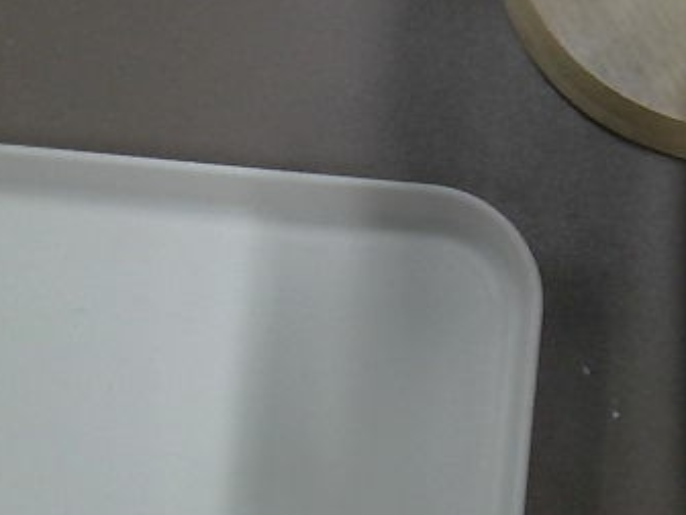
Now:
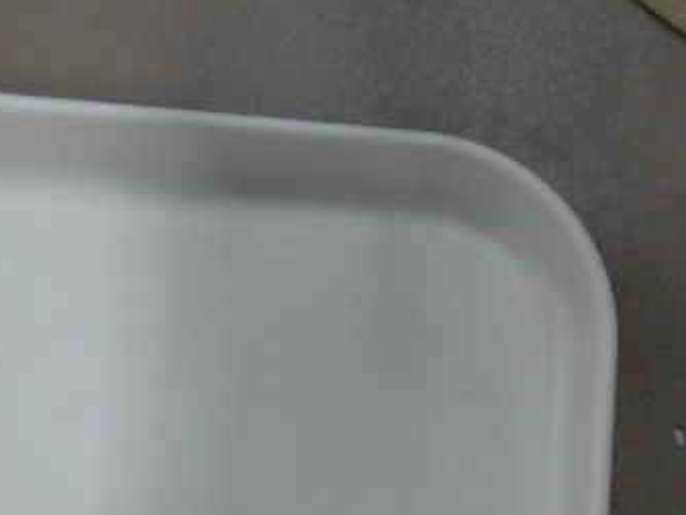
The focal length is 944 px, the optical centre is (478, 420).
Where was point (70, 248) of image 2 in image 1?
[221, 253]
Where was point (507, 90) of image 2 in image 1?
[487, 159]
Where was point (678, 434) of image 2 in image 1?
[586, 368]
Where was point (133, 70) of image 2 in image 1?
[260, 147]
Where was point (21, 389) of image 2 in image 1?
[191, 335]
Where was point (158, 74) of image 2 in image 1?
[274, 150]
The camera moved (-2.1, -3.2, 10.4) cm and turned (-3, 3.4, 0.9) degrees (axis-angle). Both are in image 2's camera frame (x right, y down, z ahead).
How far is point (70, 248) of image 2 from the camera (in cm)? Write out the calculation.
Same point in image 1: (221, 253)
Lens distortion: small
Without the rotation = (221, 253) rotated by (3, -3.4, -0.9) degrees = (154, 203)
Disparity in x = 154 - 70 = 84 px
Pixels from centre = 154 - 478 = -324 px
Depth = (focal length * move right - pixels from centre * move ahead) / disparity = (944 * (-2.1) - (-324) * 10.4) / 84 = (-1982.4 - (-3369.6)) / 84 = 1387.2 / 84 = 16.5 cm
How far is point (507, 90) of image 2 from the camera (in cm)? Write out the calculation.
Same point in image 1: (487, 159)
Lens distortion: small
Without the rotation = (487, 159) rotated by (3, -3.4, -0.9) degrees = (426, 105)
Disparity in x = 426 - 507 = -81 px
Pixels from centre = 426 - 478 = -52 px
Depth = (focal length * move right - pixels from centre * move ahead) / disparity = (944 * (-2.1) - (-52) * 10.4) / (-81) = (-1982.4 - (-540.8)) / (-81) = -1441.6 / (-81) = 17.8 cm
